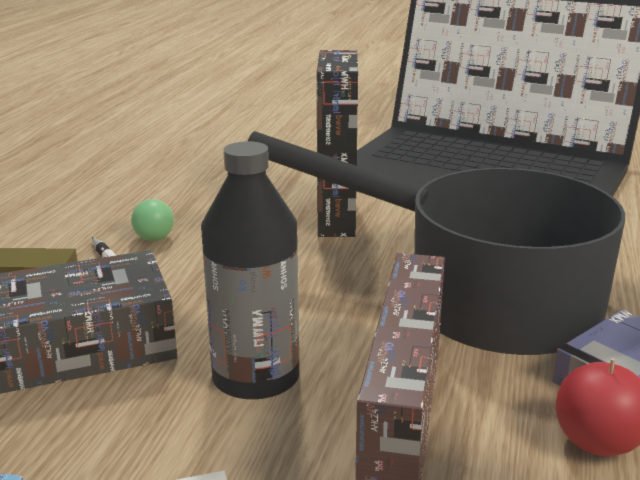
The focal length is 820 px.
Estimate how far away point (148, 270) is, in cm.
66.3
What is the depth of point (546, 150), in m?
1.050
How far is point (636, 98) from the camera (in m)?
0.996
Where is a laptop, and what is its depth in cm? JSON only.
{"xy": [514, 90], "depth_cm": 106.1}
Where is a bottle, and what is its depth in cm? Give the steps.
Pixel: (251, 280)
Edges: (245, 141), (256, 398)
Apparent span = √((256 - 245)² + (398 - 141)²) = 257 px
True span ≈ 18.6 cm
Distance from the camera = focal length × true span / apparent span = 820 × 18.6 / 257 = 59.3 cm
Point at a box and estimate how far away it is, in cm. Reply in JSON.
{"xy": [337, 138], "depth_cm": 80.0}
